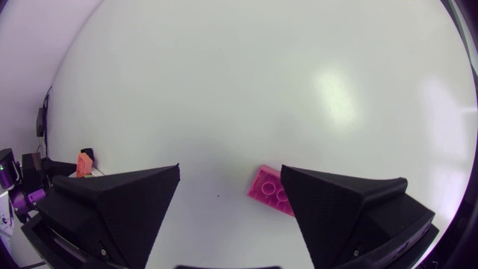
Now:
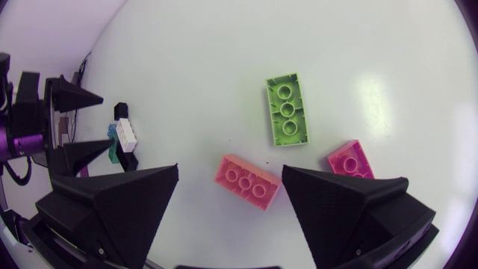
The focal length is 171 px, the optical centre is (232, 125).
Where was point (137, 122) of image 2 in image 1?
[103, 164]
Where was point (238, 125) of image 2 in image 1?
[188, 166]
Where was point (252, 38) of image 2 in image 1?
[188, 80]
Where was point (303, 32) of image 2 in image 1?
[236, 68]
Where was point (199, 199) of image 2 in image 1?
[171, 229]
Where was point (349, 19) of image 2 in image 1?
[285, 44]
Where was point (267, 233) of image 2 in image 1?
[233, 251]
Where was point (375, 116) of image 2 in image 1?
[314, 143]
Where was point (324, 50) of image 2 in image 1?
[257, 85]
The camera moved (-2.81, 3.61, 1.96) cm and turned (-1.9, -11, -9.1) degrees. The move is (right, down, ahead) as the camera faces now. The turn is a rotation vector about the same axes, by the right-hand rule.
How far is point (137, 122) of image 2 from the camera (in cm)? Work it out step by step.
In image 1: (103, 164)
Lens distortion: too large to triangulate
Estimated depth ≈ 28.8 cm
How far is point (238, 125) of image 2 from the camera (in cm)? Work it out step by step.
In image 1: (188, 166)
Lens distortion: small
Corrected for the turn = (188, 166) rotated by (1.9, 11, 9.1) degrees = (217, 154)
Parallax in y = 154 − 125 = 29 px
Pixels from centre = 154 − 125 = 29 px
Depth = (focal length × move down − pixels from centre × move ahead) ÷ parallax = (171 × 3.61 − 29 × 1.96) ÷ 29 = (617.31 − 56.84) ÷ 29 = 560.47 ÷ 29 = 19.3 cm
